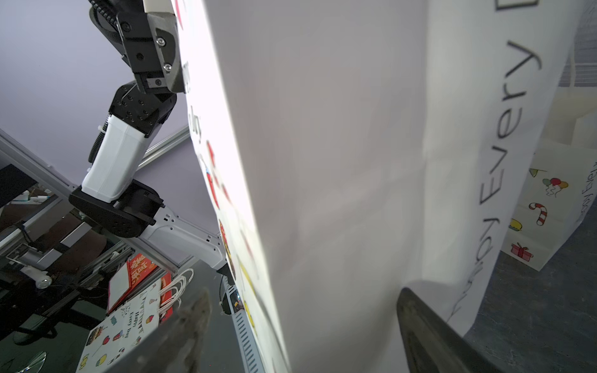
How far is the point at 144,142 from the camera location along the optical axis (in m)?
0.325

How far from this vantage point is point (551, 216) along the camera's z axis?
314 millimetres

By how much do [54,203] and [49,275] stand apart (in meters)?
0.654

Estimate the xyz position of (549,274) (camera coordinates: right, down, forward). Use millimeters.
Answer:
(464, 152, 390)

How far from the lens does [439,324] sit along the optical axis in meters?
0.073

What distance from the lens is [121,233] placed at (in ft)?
1.343

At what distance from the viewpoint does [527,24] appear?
60 mm

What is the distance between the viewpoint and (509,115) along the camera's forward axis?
0.071m

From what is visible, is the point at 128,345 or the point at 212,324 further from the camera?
the point at 128,345

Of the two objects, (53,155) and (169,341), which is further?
(53,155)

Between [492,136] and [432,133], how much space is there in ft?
0.081

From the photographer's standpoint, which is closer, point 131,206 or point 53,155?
point 131,206

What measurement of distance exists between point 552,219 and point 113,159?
0.672 metres

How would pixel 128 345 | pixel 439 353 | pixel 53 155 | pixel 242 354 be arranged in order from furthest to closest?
pixel 128 345 → pixel 53 155 → pixel 242 354 → pixel 439 353

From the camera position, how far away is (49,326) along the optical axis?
1.119 meters

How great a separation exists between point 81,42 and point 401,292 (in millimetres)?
809

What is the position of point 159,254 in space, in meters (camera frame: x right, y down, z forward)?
(-0.497, 0.225, 0.775)

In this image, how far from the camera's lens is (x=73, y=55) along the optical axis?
523mm

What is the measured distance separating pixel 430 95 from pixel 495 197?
6.4 centimetres

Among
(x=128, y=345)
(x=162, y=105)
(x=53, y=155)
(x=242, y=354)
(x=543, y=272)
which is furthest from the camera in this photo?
(x=128, y=345)

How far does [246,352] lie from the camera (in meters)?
0.523

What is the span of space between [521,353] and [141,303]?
1.024m

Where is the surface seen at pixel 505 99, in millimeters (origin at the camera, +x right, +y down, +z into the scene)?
(67, -26, 67)
